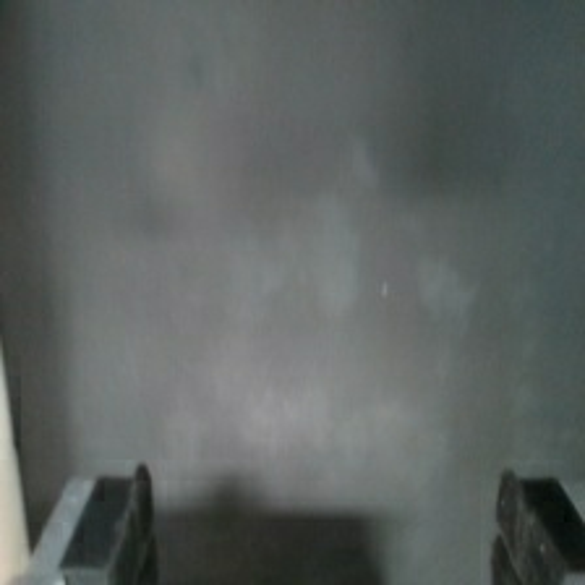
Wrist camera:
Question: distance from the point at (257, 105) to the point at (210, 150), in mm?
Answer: 13 millimeters

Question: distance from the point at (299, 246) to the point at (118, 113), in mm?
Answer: 46 millimeters

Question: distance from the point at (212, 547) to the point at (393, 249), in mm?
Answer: 76 millimeters

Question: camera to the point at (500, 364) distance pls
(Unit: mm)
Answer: 119 millimeters

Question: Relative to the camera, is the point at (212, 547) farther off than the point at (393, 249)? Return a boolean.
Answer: True

